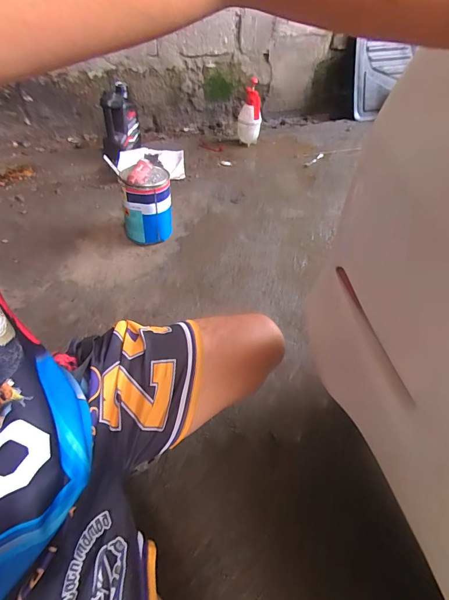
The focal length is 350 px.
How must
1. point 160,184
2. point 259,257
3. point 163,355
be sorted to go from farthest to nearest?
point 259,257 → point 160,184 → point 163,355

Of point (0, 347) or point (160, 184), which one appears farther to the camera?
point (160, 184)

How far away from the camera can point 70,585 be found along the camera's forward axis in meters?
0.353

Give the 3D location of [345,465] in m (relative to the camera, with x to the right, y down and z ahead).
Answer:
(0.237, 0.323, 0.693)

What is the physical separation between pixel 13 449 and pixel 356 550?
1.961 ft

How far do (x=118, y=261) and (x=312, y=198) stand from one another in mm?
839

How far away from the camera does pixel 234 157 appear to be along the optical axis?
5.531 feet

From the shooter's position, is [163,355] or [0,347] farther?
[163,355]

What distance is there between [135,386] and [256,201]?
109.6 centimetres

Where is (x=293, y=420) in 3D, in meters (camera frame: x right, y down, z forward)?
(0.154, 0.270, 0.794)

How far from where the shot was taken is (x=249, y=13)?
169.5 centimetres

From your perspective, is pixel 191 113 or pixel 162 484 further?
pixel 191 113

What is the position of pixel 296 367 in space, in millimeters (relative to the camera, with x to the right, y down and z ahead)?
(186, 174, 912)

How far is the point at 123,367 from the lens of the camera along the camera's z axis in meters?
0.518

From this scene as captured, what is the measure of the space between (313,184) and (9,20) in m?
1.521

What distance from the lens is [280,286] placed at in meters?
1.107

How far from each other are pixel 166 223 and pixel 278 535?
3.048ft

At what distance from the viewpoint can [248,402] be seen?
837 millimetres

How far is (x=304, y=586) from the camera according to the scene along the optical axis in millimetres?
599

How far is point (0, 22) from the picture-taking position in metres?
0.173

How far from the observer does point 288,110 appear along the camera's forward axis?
2.099 meters

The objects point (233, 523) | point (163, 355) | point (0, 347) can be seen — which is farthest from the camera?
point (233, 523)

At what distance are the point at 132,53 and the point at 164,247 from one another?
102.4cm
